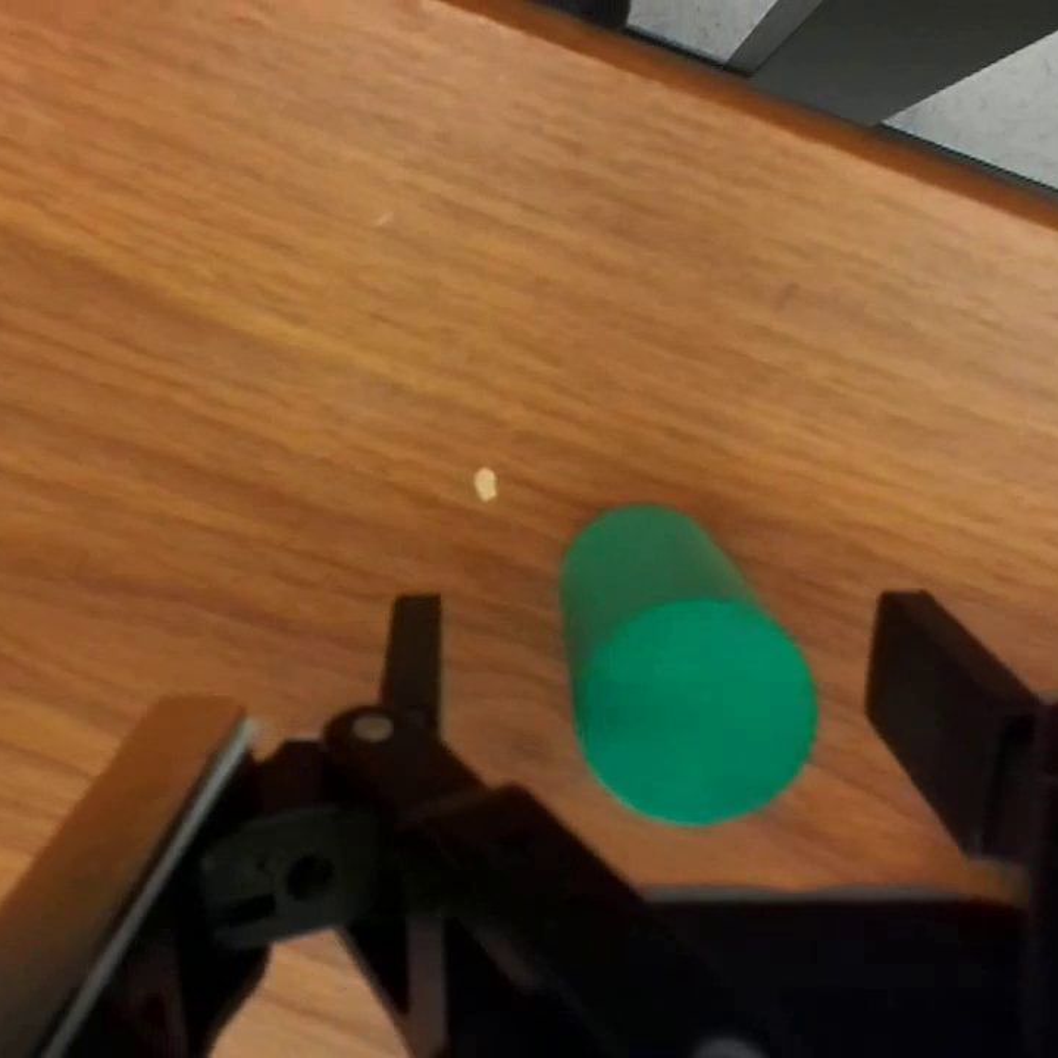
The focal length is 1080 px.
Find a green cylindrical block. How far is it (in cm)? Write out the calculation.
Pixel: (694, 685)
Endpoints: (581, 739), (756, 602)
Span in the image = sqrt((756 - 581)**2 + (739 - 602)**2) = 222 px
Physical span ~ 2.8 cm
Distance = focal length * physical span / span in the image = 1080 * 2.8 / 222 = 13.6 cm
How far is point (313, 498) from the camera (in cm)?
19.3
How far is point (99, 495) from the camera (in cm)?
19.5
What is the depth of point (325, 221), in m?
0.184
